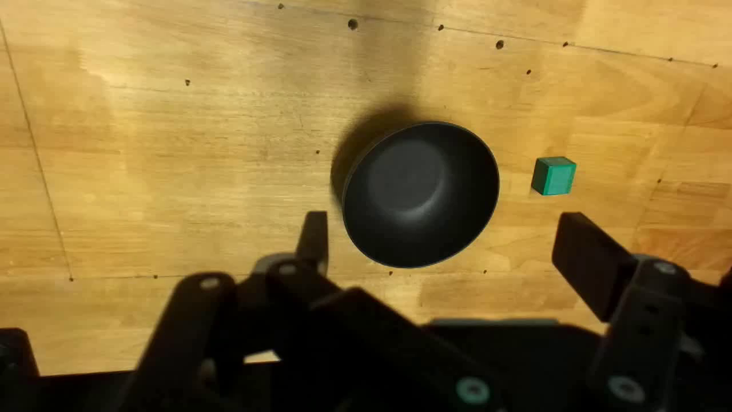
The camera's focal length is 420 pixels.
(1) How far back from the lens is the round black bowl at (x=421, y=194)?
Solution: The round black bowl at (x=421, y=194) lies at roughly 485 mm from the camera.
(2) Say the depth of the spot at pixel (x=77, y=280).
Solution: From the lens, the spot at pixel (x=77, y=280) is about 458 mm away.
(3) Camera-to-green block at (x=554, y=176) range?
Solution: The camera is separated from the green block at (x=554, y=176) by 487 mm.
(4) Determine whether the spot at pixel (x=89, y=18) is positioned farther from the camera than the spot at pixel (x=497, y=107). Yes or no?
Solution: No.
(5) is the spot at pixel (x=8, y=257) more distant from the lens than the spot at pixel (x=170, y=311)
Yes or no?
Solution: Yes.
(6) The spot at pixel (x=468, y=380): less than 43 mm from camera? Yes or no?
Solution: No.
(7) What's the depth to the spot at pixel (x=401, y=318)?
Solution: The camera is separated from the spot at pixel (x=401, y=318) by 88 mm.
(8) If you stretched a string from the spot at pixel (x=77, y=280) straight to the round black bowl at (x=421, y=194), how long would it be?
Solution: The direct distance between the spot at pixel (x=77, y=280) and the round black bowl at (x=421, y=194) works out to 391 mm.
